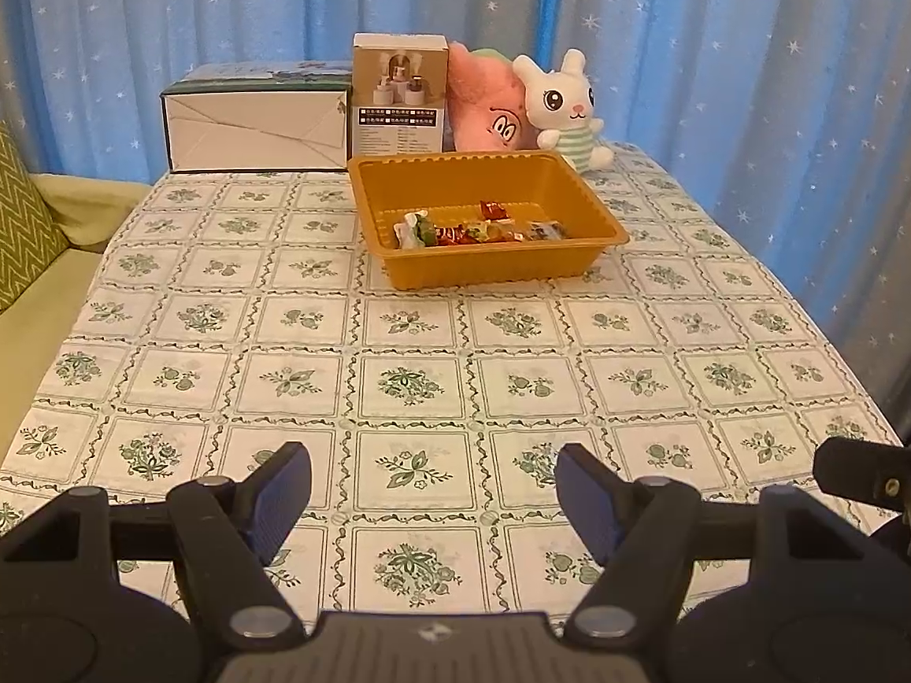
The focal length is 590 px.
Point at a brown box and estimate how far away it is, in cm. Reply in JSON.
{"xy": [398, 71], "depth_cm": 77.3}
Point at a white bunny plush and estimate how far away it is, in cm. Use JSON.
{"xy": [560, 99], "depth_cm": 79.3}
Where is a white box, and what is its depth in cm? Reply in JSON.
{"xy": [241, 113], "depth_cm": 76.7}
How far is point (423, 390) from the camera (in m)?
0.486
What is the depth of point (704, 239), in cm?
72.9
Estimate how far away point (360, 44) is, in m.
0.758
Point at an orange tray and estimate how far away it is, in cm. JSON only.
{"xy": [538, 188], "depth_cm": 75.0}
